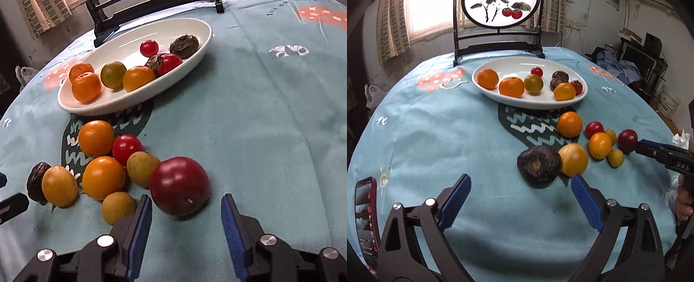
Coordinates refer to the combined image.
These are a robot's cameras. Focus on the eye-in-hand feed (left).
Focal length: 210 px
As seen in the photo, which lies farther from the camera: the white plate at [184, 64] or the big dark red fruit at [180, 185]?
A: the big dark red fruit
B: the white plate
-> B
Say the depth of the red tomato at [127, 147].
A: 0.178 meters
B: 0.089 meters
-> A
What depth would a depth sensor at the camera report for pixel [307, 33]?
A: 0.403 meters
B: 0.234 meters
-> B
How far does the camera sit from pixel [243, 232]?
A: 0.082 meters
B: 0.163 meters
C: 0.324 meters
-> A
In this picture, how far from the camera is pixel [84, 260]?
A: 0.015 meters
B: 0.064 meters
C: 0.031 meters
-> B
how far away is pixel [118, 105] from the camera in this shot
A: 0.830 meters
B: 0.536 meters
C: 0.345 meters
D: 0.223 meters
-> D
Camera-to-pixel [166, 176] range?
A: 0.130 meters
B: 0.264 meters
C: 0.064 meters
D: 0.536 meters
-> A
